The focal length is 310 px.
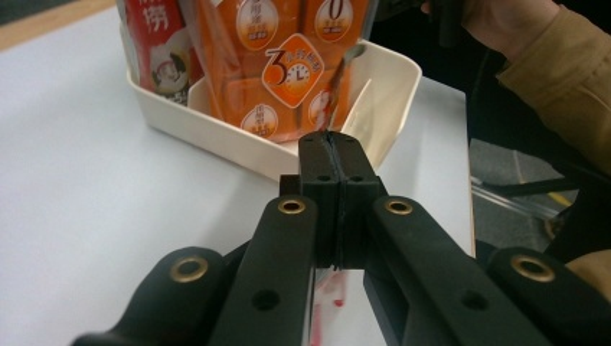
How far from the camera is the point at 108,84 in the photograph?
1.066 feet

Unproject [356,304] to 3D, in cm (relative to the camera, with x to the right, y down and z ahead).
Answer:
(3.7, 9.4, 22.2)

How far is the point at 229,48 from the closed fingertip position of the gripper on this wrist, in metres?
0.150

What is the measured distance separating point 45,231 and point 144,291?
0.725ft

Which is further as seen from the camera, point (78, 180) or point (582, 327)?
point (78, 180)

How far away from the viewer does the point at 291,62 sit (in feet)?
0.826

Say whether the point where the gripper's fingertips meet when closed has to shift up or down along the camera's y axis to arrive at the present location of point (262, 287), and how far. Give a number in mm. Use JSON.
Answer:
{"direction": "down", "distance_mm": 25}

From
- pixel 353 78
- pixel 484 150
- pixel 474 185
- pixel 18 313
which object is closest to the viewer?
pixel 18 313

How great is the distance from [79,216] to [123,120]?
4.27 inches

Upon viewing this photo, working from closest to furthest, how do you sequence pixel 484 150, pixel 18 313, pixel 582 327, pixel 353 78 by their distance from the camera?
pixel 582 327
pixel 18 313
pixel 353 78
pixel 484 150

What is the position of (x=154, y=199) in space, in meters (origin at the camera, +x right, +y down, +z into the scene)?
(-0.119, 0.021, 0.246)

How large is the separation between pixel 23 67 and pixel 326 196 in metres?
0.388

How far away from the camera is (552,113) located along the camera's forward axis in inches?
14.69

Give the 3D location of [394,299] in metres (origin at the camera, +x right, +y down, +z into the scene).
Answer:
(0.020, 0.029, 0.071)

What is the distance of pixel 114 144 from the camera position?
0.900 feet

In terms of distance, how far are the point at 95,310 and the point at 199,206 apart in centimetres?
9.4

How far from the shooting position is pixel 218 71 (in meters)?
0.228

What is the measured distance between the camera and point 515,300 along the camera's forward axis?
0.055 meters

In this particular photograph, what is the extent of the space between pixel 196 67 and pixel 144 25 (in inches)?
2.14

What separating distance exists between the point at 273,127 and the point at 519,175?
169.2 cm

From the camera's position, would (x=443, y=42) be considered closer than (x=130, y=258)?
No

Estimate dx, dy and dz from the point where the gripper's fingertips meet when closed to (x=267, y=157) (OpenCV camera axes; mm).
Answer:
(-35, -8, 143)

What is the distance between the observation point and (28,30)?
1.238 feet

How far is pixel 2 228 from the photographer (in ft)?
0.686

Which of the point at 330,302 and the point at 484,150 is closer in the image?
the point at 330,302

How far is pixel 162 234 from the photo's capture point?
9.01 inches

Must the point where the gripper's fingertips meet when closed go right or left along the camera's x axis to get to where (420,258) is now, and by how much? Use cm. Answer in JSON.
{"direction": "right", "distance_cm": 1.7}
